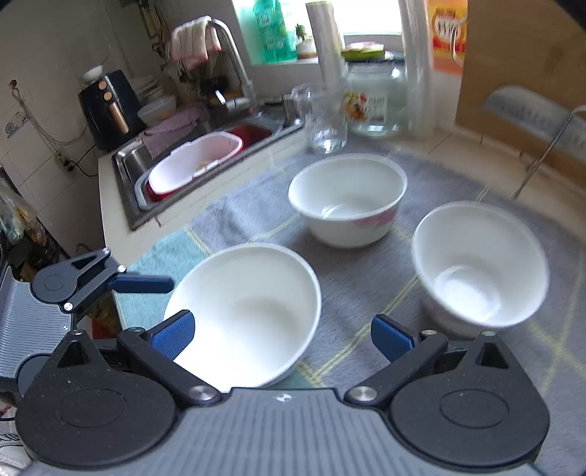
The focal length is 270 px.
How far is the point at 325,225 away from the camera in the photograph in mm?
223

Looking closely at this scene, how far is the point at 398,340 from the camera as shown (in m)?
0.10

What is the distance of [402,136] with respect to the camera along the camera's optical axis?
1.278ft

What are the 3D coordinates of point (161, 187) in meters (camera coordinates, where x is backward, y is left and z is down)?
(-0.514, 0.250, -0.126)

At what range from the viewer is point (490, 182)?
0.27 meters

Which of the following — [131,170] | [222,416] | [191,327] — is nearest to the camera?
[222,416]

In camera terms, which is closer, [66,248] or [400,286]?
[400,286]

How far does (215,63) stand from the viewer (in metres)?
0.78

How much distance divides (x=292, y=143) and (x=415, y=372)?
0.44 meters

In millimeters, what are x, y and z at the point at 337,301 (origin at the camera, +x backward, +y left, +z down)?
(-216, -42, 41)

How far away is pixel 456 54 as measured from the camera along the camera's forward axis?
266 millimetres

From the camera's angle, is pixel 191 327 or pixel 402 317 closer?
pixel 191 327

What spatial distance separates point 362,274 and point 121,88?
1.10 m

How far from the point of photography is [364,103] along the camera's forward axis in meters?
0.37

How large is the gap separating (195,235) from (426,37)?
0.41m

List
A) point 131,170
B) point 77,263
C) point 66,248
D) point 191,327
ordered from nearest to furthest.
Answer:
1. point 191,327
2. point 77,263
3. point 131,170
4. point 66,248

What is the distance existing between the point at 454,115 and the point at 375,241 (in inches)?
11.93

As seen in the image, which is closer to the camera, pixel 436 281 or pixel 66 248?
pixel 436 281

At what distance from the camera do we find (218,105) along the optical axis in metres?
0.63

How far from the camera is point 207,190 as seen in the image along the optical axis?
403 mm

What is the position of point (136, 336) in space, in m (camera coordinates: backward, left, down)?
(-0.080, 0.050, 0.029)

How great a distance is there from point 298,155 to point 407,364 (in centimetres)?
38.5

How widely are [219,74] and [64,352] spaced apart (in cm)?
101.2
